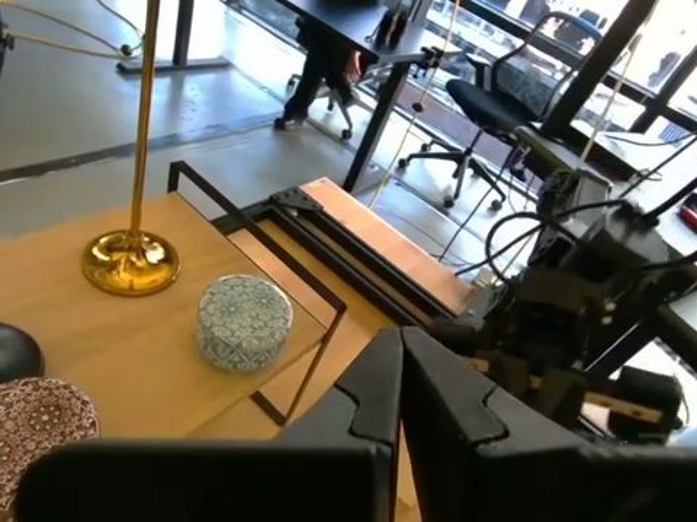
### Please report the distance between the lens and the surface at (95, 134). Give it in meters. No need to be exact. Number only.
2.1

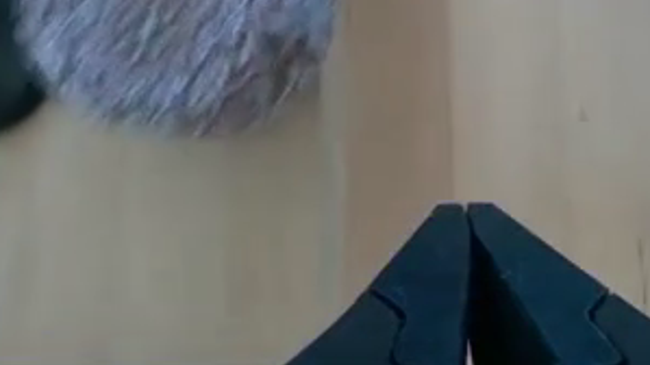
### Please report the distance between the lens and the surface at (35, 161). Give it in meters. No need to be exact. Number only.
0.2

